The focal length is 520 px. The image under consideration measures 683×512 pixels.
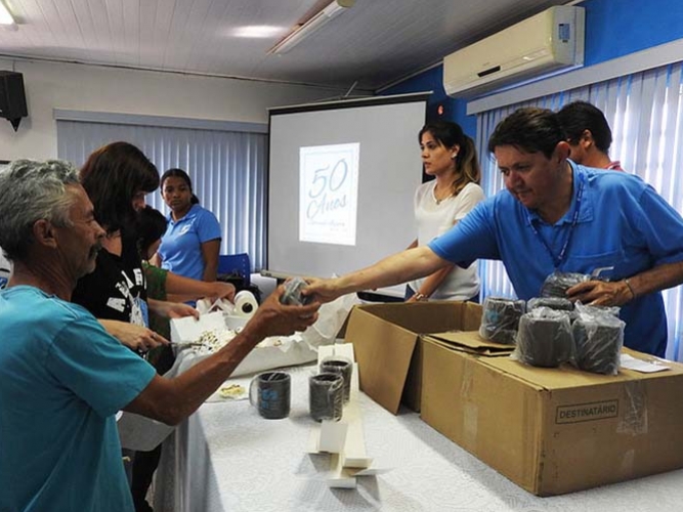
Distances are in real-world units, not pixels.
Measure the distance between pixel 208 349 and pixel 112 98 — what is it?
3.71m

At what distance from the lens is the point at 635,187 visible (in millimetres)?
1427

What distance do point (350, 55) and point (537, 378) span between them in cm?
364

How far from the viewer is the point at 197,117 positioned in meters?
4.74

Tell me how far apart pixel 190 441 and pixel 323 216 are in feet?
10.8

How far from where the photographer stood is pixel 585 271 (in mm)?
1442

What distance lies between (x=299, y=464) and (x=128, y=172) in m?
1.09

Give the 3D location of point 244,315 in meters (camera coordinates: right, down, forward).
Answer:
(-0.37, 0.23, 1.97)

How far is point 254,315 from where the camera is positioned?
1.18m

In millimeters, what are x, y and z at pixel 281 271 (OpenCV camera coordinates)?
(-555, 146, 4785)

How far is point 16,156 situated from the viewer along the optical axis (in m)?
4.36

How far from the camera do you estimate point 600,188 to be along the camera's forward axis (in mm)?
1443

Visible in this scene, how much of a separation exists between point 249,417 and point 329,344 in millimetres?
429

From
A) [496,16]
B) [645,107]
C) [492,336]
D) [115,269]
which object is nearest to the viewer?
[492,336]

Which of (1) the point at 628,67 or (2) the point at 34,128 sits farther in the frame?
(2) the point at 34,128

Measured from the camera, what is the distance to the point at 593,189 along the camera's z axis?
1448 millimetres

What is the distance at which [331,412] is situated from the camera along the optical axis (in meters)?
1.21

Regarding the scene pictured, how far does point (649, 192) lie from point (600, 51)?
166 cm

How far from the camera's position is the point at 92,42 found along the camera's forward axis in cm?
380

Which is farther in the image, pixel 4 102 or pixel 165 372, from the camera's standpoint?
pixel 4 102

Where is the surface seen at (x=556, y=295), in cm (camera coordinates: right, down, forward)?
(54, 10, 132)

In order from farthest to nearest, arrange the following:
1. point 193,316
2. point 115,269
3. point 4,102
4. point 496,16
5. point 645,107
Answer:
point 4,102
point 496,16
point 645,107
point 193,316
point 115,269

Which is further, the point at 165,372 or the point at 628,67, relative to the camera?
the point at 628,67
